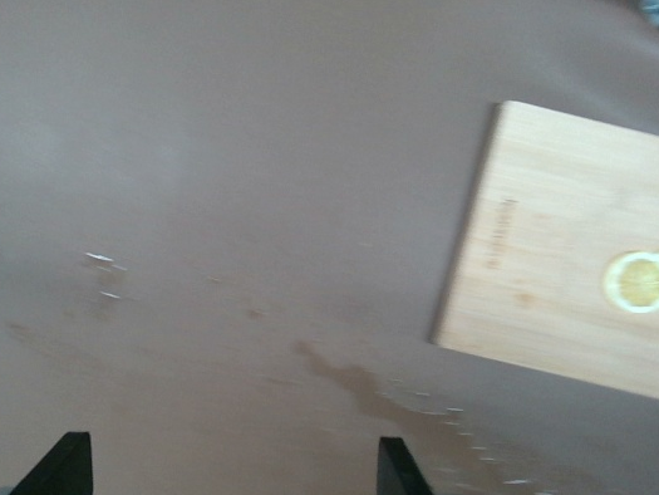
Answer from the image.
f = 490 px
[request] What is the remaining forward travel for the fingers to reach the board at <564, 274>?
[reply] Approx. 30.9 cm.
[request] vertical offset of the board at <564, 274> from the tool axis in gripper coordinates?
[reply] Up 4.0 cm.
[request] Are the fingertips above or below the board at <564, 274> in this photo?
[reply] Below.
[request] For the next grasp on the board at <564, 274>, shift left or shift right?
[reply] Right.
